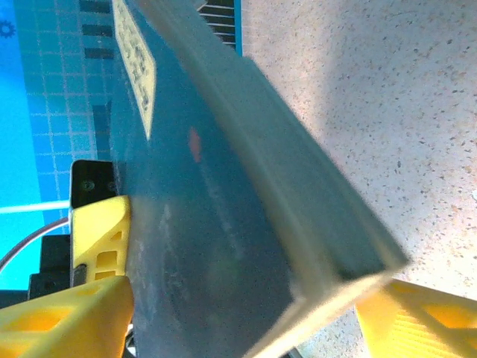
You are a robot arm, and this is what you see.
| the book at [224, 224] L-R distance from jaws | Left: 4 millimetres. |
| the book at [224, 224] vert. offset from the gripper's centerline, wrist cam | Up: 44 millimetres. |
